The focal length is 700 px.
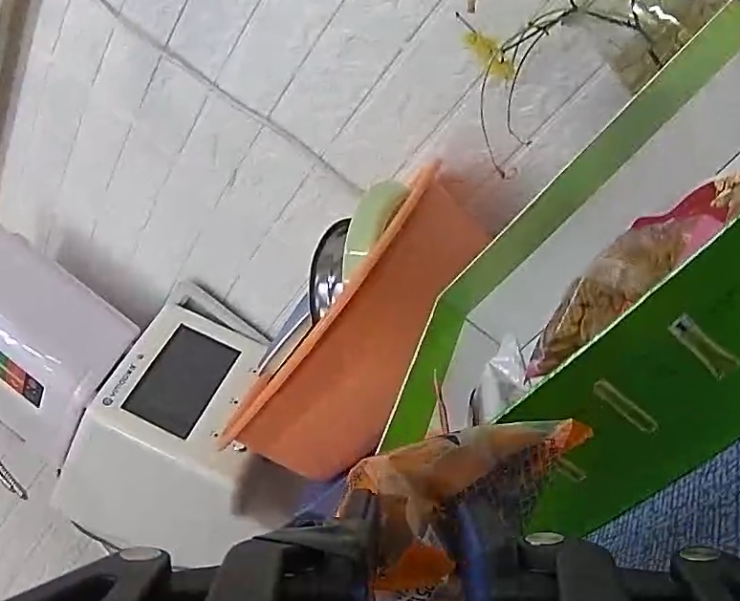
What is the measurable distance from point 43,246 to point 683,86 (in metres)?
0.995

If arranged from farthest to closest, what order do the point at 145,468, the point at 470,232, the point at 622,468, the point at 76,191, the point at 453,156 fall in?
the point at 76,191 → the point at 145,468 → the point at 453,156 → the point at 470,232 → the point at 622,468

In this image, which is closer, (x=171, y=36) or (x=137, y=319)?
(x=171, y=36)

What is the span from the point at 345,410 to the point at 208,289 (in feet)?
1.446

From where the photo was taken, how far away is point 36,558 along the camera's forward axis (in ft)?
3.636

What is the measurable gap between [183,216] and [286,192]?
0.171m

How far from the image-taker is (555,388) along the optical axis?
0.232 meters

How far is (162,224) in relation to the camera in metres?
0.931

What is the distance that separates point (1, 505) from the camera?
3.678ft

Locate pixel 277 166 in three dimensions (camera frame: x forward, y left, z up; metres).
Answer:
(0.802, 0.106, 0.153)

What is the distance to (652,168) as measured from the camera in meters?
0.383

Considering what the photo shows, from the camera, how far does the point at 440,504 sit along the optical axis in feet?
0.443

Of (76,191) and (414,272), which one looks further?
(76,191)

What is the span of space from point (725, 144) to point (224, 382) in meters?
0.701

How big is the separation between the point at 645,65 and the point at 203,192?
57.4 centimetres

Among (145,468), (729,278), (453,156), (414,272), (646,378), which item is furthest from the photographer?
(145,468)

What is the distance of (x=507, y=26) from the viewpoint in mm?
605

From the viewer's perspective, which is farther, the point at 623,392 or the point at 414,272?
the point at 414,272

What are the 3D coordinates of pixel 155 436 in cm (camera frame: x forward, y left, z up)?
(83.2, 26.3, -16.3)

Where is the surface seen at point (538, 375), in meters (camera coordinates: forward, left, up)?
(0.301, -0.073, -0.032)

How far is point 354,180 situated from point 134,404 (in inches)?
15.31

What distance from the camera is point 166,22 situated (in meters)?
0.731

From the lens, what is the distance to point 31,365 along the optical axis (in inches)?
34.26
